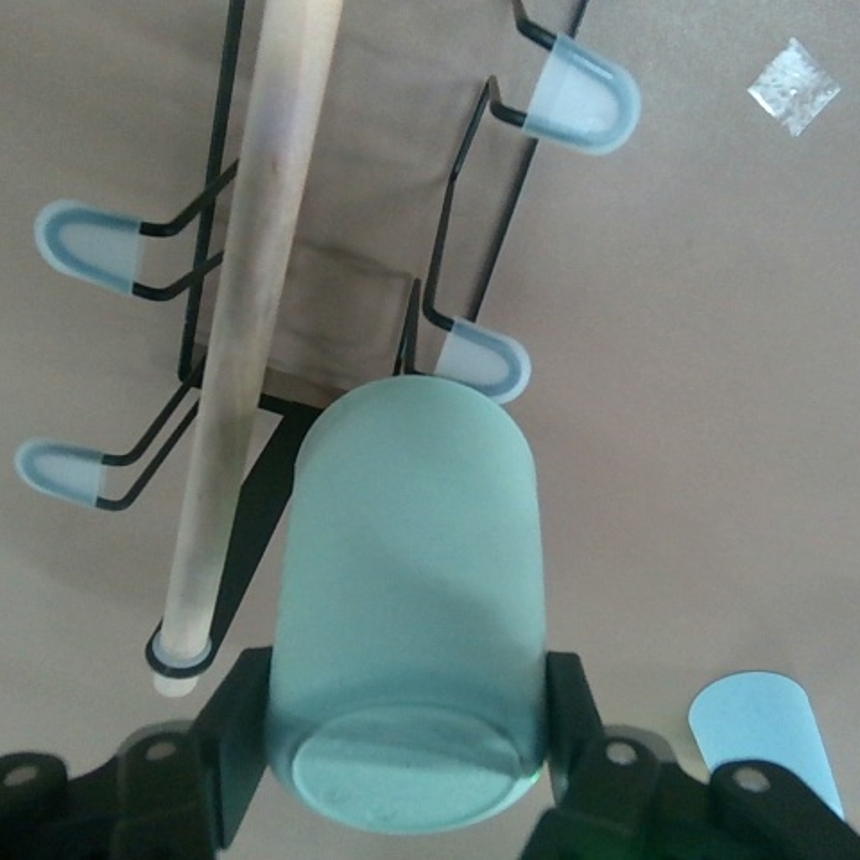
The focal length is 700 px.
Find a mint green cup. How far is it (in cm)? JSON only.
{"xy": [405, 574], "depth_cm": 13.5}
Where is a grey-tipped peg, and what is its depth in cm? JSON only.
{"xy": [488, 357], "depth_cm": 18.0}
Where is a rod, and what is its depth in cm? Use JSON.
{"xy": [249, 323], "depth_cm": 15.3}
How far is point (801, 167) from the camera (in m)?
0.29
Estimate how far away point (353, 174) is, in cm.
30.2
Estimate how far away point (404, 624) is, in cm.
12.6
